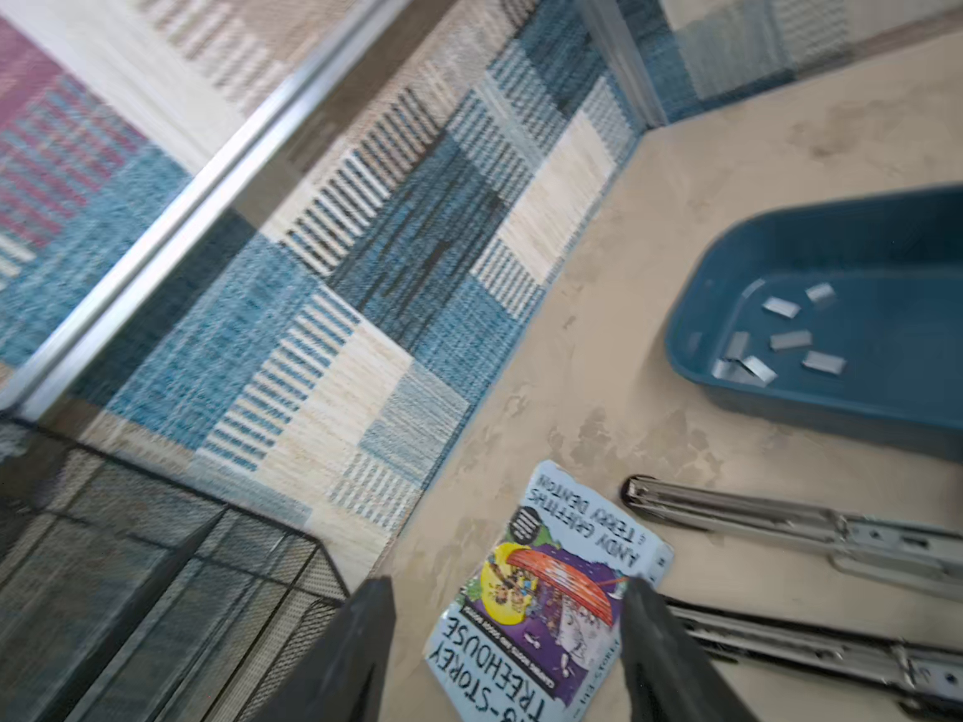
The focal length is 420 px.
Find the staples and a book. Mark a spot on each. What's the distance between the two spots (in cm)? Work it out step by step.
Staples: pixel (788, 341), depth ≈ 34.8 cm
Book: pixel (548, 621), depth ≈ 32.9 cm
Offset in the image plane ≈ 28.9 cm
Depth offset = 34.8 - 32.9 = 1.9 cm
Straight-line distance = √(offset in the image plane² + depth offset²) = √(28.9² + 1.9²) = 29.0 cm
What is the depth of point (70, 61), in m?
0.345
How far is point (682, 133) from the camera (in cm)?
63.9
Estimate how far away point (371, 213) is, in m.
0.515
